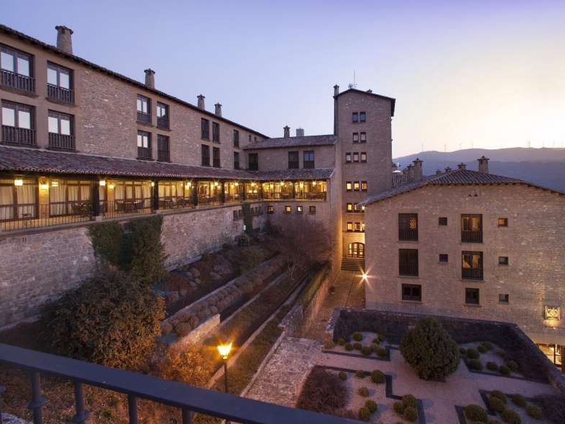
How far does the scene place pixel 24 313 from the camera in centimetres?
1331

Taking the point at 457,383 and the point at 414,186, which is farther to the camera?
the point at 414,186

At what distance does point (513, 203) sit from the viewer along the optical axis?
1789 cm

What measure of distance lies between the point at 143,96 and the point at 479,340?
26365mm

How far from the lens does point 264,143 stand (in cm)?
3720

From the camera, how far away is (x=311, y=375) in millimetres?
13105

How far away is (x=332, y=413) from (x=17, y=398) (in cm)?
937

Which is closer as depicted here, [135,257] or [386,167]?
[135,257]

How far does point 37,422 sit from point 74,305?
1066cm

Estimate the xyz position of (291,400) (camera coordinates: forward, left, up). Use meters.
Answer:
(12.30, -0.40, -7.33)

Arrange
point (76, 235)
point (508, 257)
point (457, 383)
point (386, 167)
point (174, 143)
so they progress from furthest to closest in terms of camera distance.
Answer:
1. point (386, 167)
2. point (174, 143)
3. point (508, 257)
4. point (76, 235)
5. point (457, 383)

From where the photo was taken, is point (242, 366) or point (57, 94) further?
point (57, 94)

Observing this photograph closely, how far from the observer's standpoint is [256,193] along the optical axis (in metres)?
33.3

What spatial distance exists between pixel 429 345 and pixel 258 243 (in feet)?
59.6

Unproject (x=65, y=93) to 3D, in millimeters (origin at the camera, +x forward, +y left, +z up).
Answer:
(18285, 11916, 6577)

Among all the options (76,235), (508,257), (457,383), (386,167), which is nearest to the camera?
(457,383)

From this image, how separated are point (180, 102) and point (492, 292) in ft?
88.2

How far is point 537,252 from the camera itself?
17.7m

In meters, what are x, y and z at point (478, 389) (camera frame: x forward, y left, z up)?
(12.00, -7.77, -7.01)

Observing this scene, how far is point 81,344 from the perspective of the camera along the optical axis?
10.6 meters

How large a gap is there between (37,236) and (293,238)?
16.8 m

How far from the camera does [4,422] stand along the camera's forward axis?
2.82 meters

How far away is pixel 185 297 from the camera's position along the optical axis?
55.0 ft
